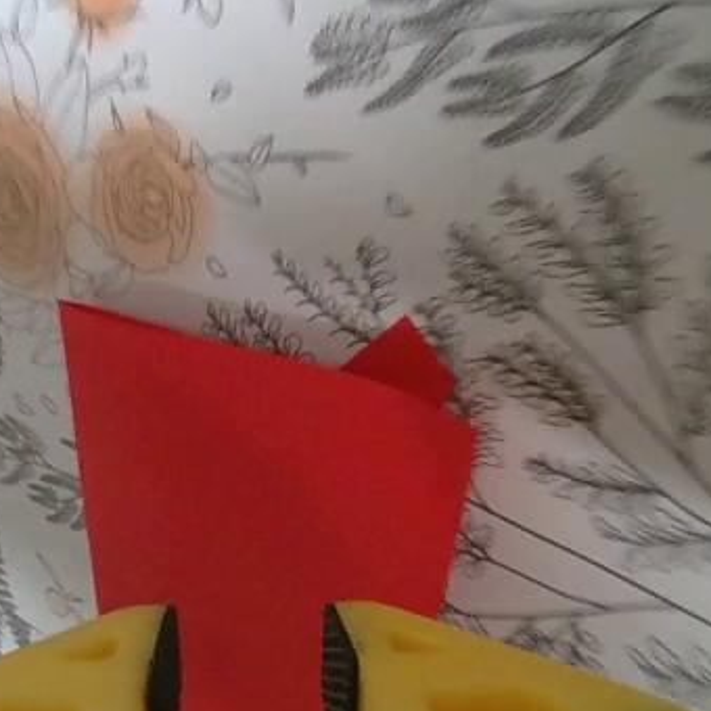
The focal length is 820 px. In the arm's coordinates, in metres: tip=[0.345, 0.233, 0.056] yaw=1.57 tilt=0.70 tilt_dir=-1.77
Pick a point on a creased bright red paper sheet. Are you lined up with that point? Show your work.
Creased bright red paper sheet: pixel (262, 488)
Where the gripper would land if lowered straight down: (435, 488)
Gap right in the image: about -0.034 m
Gap up in the image: about -0.011 m
Image right, in the arm's axes = (cos(yaw), sin(yaw)) = (cos(1.57), sin(1.57)) = (0.001, 1.000)
Image up, in the arm's axes = (-sin(yaw), cos(yaw)) = (-1.000, 0.001)
Move = gap right * image right + gap up * image up = -0.034 * (0.001, 1.000) + (-0.011) * (-1.000, 0.001) = (0.011, -0.034) m
Goal = tip + move = (0.345, 0.233) + (0.011, -0.034) = (0.356, 0.199) m
Length of the move = sqrt(0.011^2 + (-0.034)^2) = 0.036 m
Lined up (within 0.02 m)? 0.036 >= 0.02, so no
